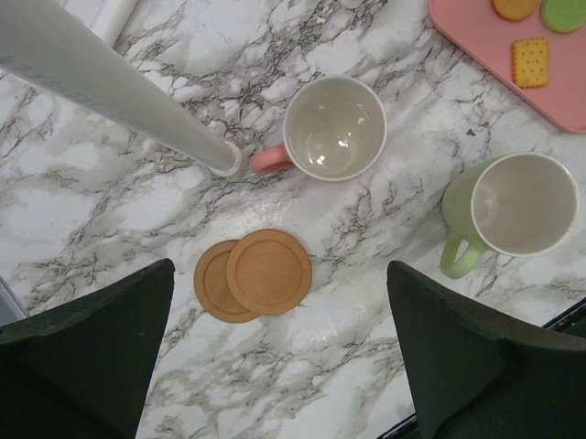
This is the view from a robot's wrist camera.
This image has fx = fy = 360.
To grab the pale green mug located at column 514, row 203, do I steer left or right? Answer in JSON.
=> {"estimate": "right"}
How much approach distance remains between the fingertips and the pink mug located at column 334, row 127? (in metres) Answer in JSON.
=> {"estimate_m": 0.230}
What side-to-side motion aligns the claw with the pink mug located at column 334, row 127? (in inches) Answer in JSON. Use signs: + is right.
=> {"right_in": 1.8}
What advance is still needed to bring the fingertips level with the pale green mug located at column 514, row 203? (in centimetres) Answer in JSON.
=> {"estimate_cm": 15.1}
